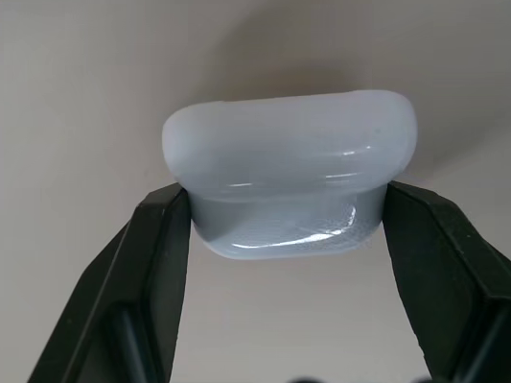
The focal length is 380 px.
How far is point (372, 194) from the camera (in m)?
0.09
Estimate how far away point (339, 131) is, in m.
0.08
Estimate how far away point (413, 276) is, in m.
0.08
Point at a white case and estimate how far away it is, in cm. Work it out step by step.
Location: (290, 171)
Opposite edges: (182, 185), (404, 167)
Apparent size = √((404 - 182)² + (185 - 167)²) = 223 px
Real size ≈ 4.9 cm
Depth = focal length × real size / apparent size = 380 × 4.9 / 223 = 8.3 cm
